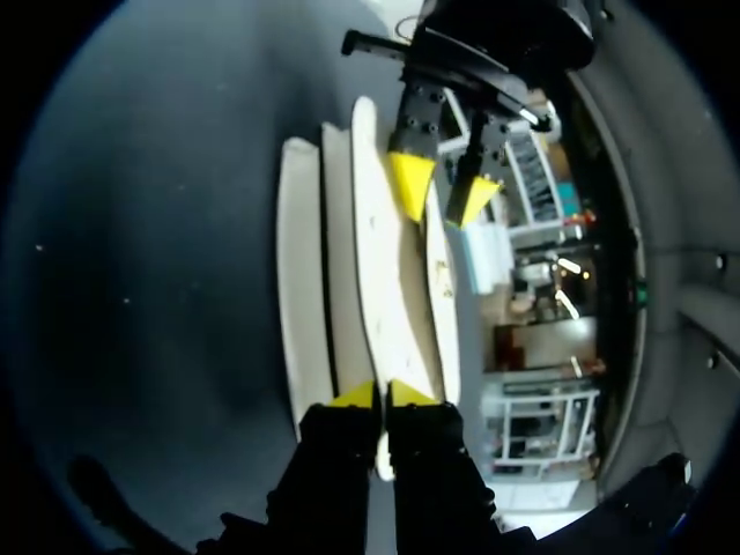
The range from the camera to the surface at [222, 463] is 7 cm.
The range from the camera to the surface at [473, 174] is 13 cm.
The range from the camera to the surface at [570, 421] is 233 cm.
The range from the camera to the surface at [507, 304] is 348 cm.
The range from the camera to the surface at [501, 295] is 348 cm.
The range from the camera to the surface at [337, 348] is 14 cm.
